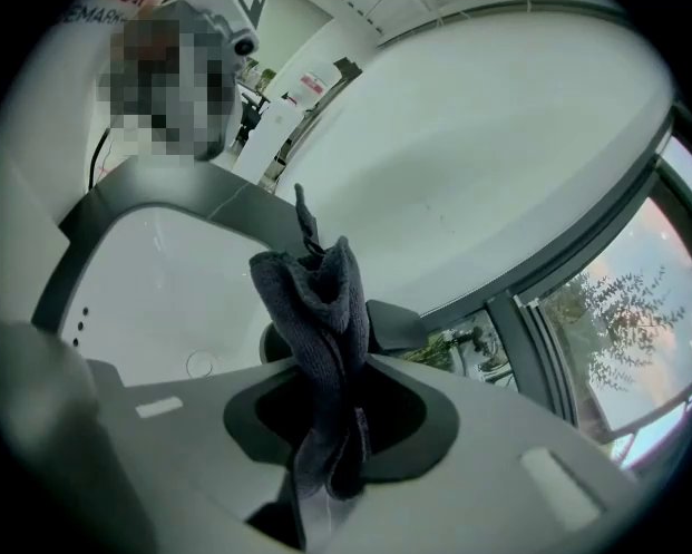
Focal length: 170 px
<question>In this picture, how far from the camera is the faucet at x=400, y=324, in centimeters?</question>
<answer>15 centimeters</answer>
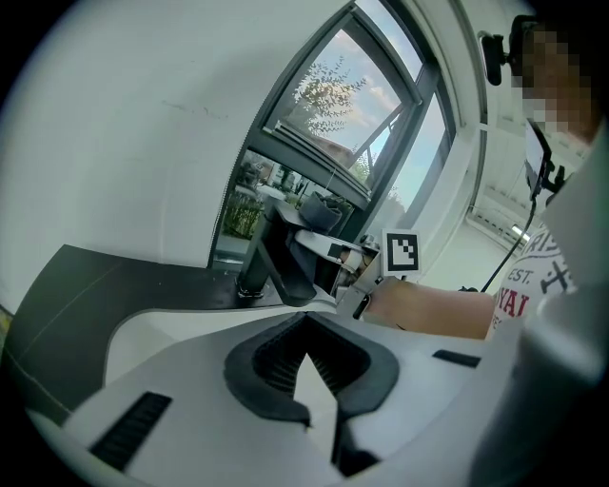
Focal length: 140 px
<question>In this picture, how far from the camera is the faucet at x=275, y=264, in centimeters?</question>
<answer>18 centimeters</answer>
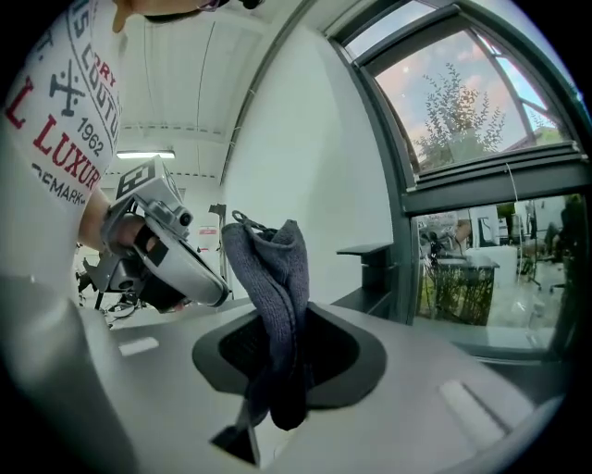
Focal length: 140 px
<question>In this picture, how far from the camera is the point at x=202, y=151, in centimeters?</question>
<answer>238 centimeters</answer>
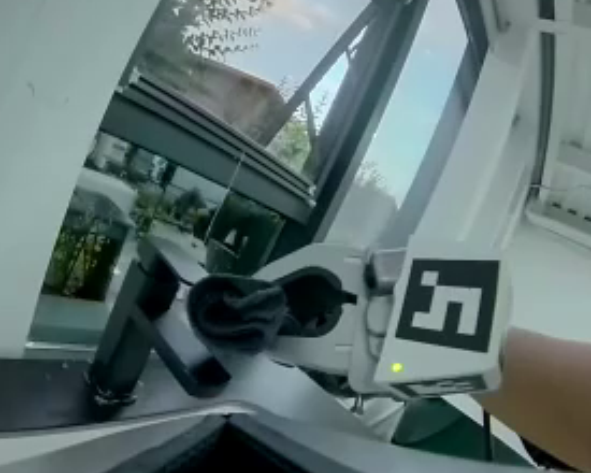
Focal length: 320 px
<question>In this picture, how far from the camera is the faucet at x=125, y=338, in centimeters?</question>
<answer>28 centimeters</answer>
